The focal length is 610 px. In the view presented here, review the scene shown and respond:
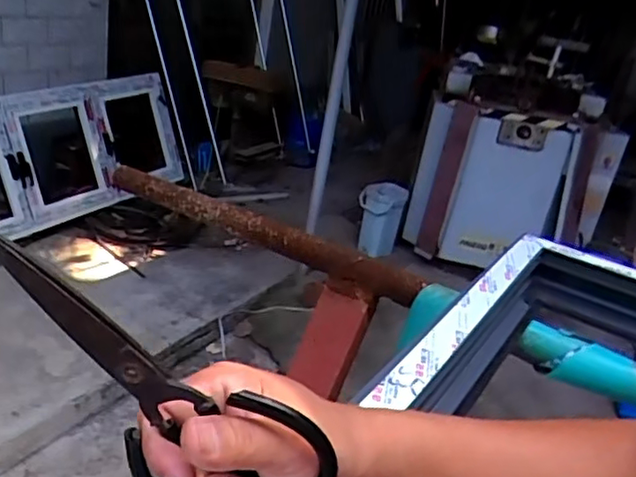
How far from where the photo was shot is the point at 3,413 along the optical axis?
6.034 feet

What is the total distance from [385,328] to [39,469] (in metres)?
1.328

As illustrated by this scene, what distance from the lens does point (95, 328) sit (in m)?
0.281

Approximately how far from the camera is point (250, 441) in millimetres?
296

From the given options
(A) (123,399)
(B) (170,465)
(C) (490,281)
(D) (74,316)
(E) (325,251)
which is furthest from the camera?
(A) (123,399)

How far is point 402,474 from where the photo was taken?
0.377 metres

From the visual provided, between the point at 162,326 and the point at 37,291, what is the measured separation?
223.6 centimetres

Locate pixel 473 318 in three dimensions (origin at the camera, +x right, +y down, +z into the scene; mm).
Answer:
(162, 84, 656)

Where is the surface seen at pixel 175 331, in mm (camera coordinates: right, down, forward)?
(-566, 371, 2388)

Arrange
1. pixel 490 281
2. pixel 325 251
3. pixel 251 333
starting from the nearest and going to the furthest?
pixel 490 281
pixel 325 251
pixel 251 333

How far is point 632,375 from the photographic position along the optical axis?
778 mm

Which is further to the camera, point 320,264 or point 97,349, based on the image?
point 320,264

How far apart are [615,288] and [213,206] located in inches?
24.81

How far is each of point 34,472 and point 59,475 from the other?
0.243 ft

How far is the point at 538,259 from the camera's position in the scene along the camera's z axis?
0.877m

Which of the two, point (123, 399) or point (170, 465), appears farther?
point (123, 399)

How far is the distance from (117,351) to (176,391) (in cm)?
3.6

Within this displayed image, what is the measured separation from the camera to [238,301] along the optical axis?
277.0 centimetres

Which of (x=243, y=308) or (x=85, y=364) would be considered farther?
(x=243, y=308)

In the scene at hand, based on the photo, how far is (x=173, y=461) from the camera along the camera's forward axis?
311mm

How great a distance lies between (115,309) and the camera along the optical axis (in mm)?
2600

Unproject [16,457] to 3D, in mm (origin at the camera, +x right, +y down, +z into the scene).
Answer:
(-909, 661, 1785)

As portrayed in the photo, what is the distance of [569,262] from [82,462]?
5.190 ft
